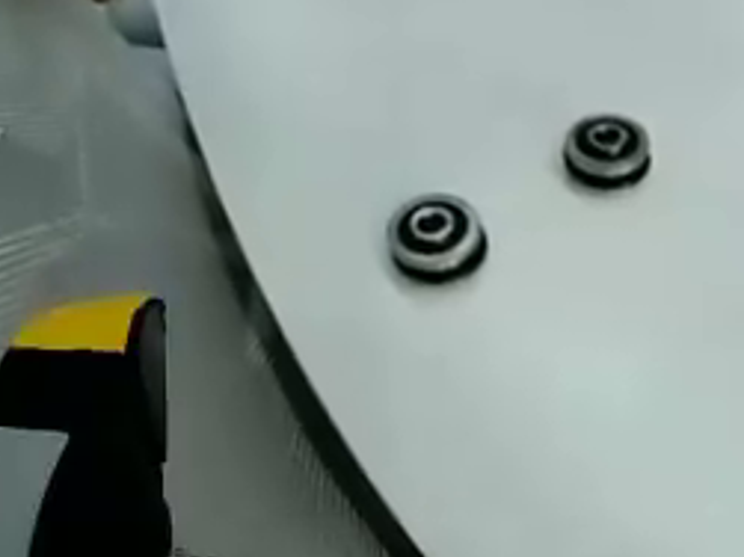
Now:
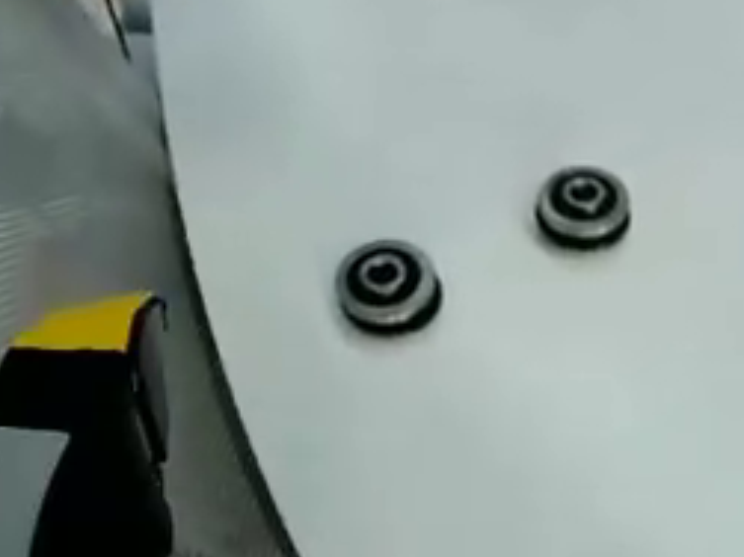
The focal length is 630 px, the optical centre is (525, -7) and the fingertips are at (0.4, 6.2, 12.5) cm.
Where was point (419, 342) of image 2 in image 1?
[468, 288]
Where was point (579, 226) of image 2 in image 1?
[605, 167]
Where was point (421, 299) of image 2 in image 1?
[468, 246]
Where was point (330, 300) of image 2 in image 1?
[382, 252]
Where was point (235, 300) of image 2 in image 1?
[286, 262]
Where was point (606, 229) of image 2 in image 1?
[629, 169]
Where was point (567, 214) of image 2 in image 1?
[593, 156]
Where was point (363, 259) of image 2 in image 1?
[411, 211]
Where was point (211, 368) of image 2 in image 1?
[260, 337]
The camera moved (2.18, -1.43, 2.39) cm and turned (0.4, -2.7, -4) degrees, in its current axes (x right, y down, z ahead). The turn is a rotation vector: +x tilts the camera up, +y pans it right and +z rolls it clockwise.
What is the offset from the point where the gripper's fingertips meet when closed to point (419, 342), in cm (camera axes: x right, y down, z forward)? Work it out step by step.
Match in image 1: (468, 288)
Lens distortion: too large to triangulate
Depth by eye ≈ 22.1 cm
Right of the camera ≈ -4.2 cm
Down from the camera ≈ 13.9 cm
From the fingertips = (right, down, depth) − fingertips = (-4.2, 13.9, 22.1) − (0.4, 6.2, 12.5) = (-4.6, 7.7, 9.6) cm
Would the fingertips close on that exact spot? no
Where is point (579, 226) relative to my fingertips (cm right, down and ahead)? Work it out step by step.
Match in image 1: (605, 167)
Lens distortion: too large to triangulate
Depth by eye ≈ 26.1 cm
Right of the camera ≈ 2.4 cm
Down from the camera ≈ 10.2 cm
From the fingertips = (right, down, depth) − fingertips = (2.4, 10.2, 26.1) − (0.4, 6.2, 12.5) = (2.0, 4.0, 13.6) cm
Would the fingertips close on that exact spot? no
